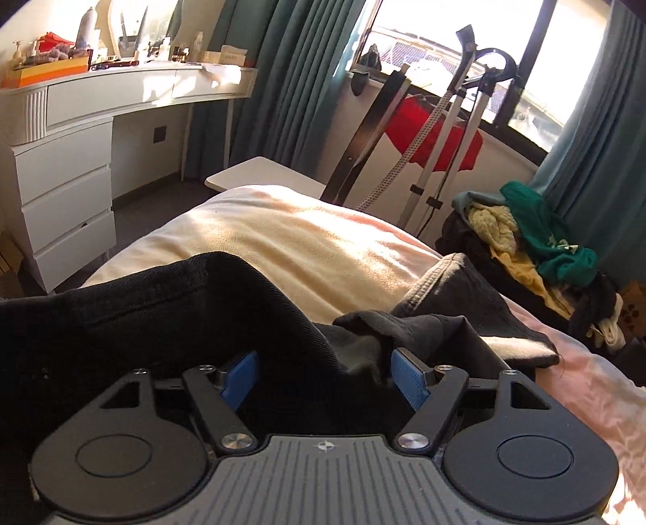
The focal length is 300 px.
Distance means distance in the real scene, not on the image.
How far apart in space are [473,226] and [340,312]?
1089mm

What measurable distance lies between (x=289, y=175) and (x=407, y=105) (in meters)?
0.526

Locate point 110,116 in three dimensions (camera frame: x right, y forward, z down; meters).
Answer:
(-0.688, 0.659, -0.523)

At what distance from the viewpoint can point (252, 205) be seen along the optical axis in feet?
1.262

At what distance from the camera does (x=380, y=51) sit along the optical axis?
4.293 feet

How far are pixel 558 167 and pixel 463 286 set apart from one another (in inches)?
50.12

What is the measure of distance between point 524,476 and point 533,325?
0.461m

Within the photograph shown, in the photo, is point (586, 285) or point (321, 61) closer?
point (586, 285)

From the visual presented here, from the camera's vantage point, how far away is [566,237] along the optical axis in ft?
3.742

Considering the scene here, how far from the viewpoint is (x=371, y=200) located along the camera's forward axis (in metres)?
0.960

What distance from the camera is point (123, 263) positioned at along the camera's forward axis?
27.9 centimetres

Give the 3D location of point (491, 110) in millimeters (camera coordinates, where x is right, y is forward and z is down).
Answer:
(856, 1231, -904)

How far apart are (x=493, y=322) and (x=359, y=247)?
0.656ft

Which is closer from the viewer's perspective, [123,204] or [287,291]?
[287,291]

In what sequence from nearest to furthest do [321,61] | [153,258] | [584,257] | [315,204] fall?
[153,258]
[315,204]
[584,257]
[321,61]

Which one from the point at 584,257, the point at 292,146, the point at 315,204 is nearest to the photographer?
the point at 315,204

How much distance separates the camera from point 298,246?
33.6 centimetres

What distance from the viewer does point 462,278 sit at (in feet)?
1.211

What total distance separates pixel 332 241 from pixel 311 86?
1298mm

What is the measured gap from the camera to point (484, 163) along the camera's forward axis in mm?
1291

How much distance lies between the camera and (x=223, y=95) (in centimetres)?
112.1

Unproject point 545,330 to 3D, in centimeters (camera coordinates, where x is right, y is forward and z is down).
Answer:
(36.4, 40.7, 8.1)

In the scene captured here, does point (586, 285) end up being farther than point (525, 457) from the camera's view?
Yes
